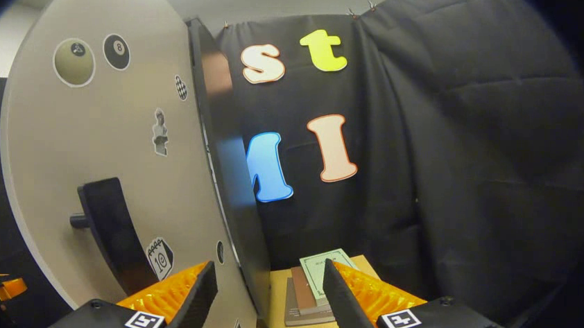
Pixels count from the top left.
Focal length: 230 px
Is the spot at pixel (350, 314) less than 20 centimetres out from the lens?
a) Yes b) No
a)
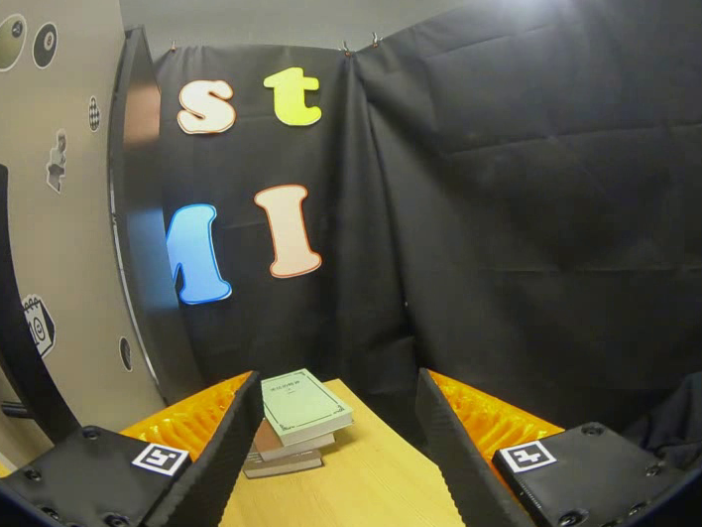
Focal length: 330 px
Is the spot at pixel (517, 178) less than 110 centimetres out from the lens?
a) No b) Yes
b)
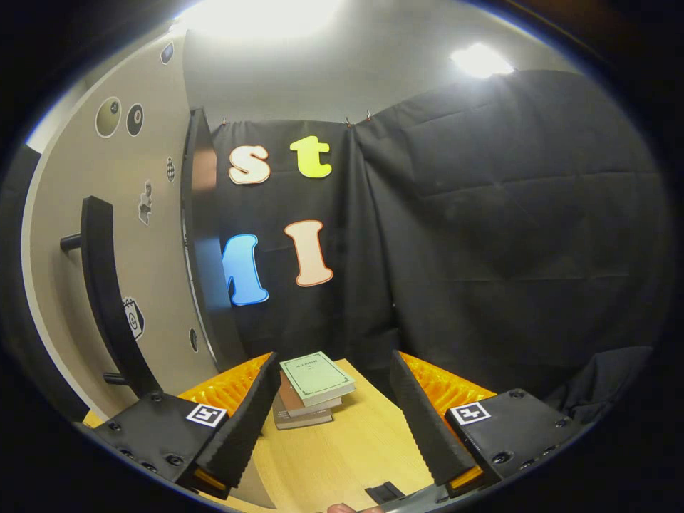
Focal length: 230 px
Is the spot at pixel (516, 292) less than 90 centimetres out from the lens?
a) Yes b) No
a)
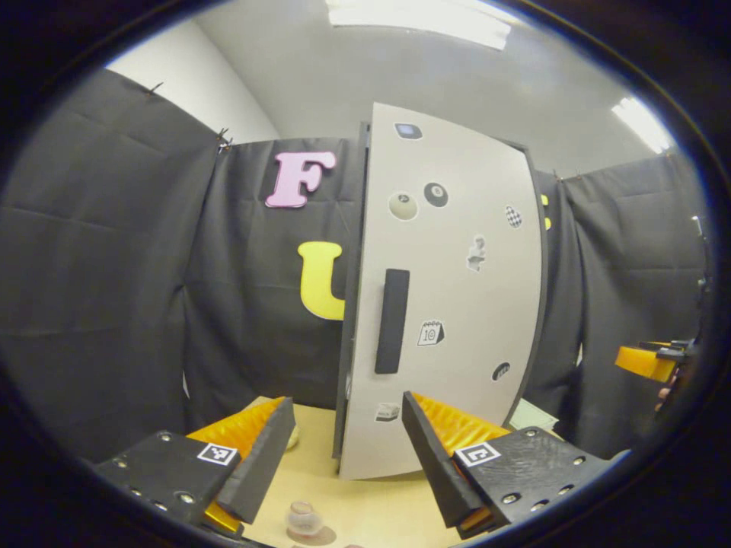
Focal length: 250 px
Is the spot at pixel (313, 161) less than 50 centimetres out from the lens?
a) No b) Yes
a)
